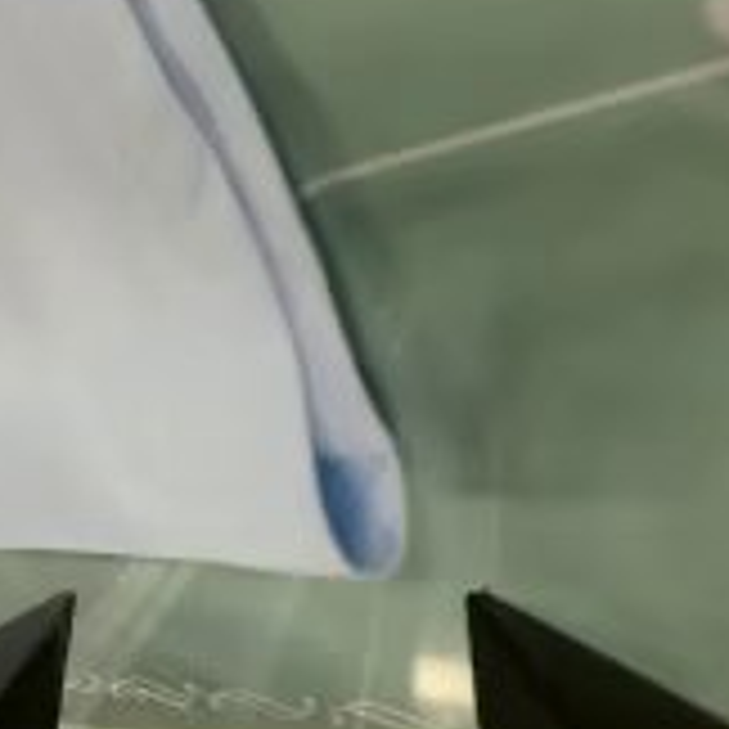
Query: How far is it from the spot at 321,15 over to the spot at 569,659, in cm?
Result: 10.6
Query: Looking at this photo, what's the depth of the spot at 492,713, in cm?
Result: 18.1
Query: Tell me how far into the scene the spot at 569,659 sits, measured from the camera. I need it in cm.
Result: 16.2
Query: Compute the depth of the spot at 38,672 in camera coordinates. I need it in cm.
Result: 16.4
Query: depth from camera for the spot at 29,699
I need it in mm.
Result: 159
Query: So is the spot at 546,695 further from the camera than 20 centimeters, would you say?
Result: no
